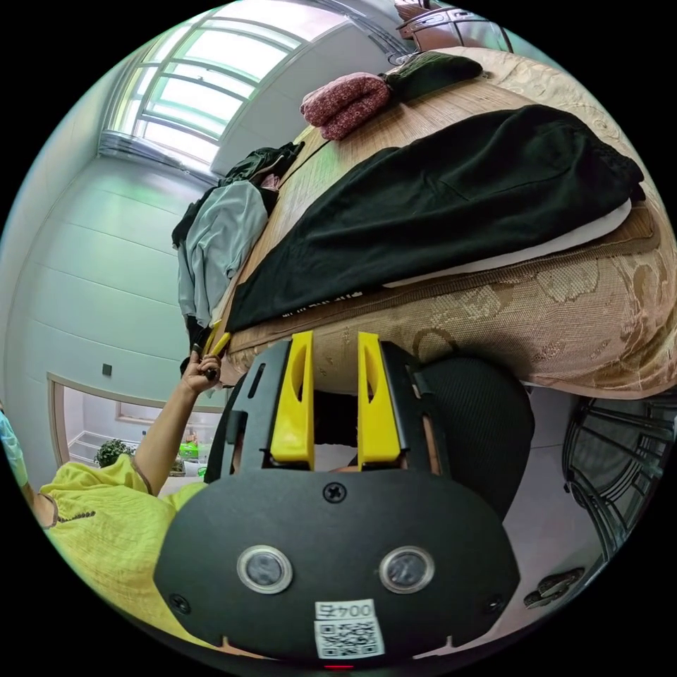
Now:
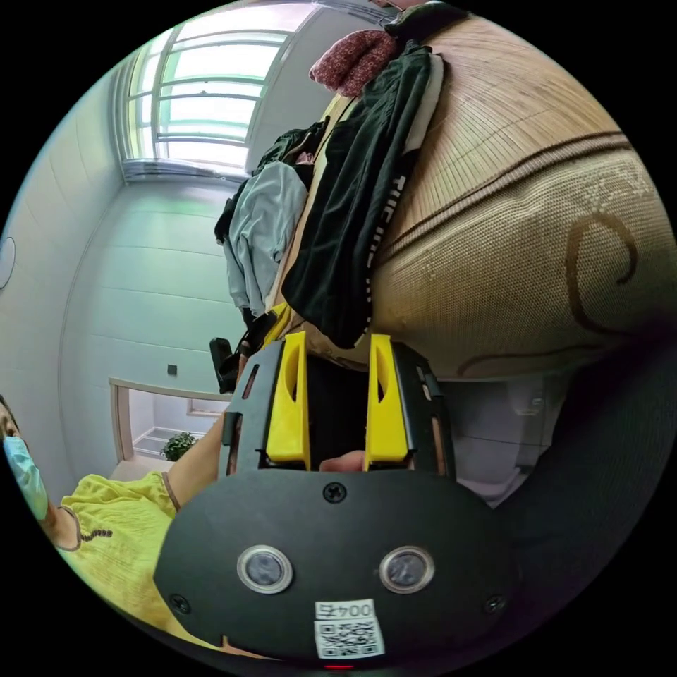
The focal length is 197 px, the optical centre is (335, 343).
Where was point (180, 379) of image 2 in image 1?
[114, 381]
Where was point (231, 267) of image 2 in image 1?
[183, 274]
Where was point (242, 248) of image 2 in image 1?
[197, 258]
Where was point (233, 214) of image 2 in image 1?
[194, 220]
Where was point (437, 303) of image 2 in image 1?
[349, 355]
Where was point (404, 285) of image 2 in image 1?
[332, 342]
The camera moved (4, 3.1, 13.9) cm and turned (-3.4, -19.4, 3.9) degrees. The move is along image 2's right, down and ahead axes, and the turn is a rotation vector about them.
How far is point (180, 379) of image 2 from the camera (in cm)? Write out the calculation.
Same point in image 1: (114, 381)
Lens distortion: too large to triangulate
Estimated depth ≈ 225.2 cm
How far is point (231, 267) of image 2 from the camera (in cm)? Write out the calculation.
Same point in image 1: (183, 274)
Lens distortion: too large to triangulate
Estimated depth ≈ 111.0 cm
